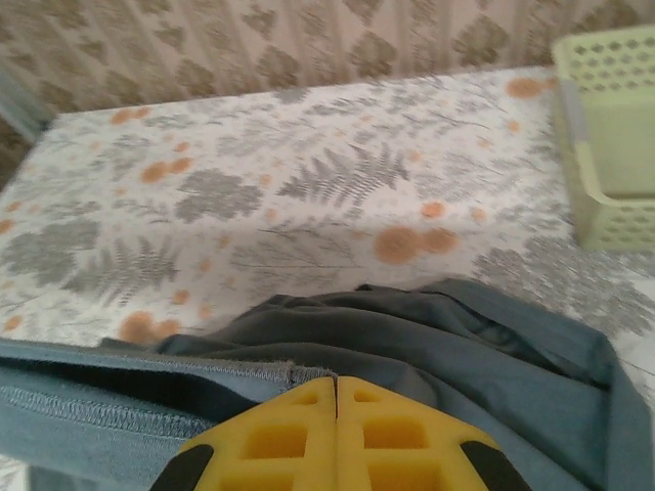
[request] How far off is the spot at pixel 503,94 from whoever took this picture (m)?
[reply] I'd estimate 0.487 m.
[request] need distance the spot at pixel 503,94 to the spot at pixel 280,239
I need it in m.
[reply] Straight line: 0.324 m.
[request] Tell me the distance from the viewpoint to the spot at pixel 33,191. I need it in m.
[reply] Around 0.607 m.
[request] distance from camera to the spot at pixel 243,112 (m)?
[reply] 0.589 m, roughly.
[request] Tell me the distance from the camera to the spot at pixel 480,434. I need it in m.
[reply] The depth is 0.066 m.
[request] What's the camera's distance to the spot at pixel 607,187 (m)?
[reply] Maybe 0.381 m.
[request] Need depth of the spot at pixel 39,140 from the camera. I need it in m.
[reply] Depth: 0.682 m.
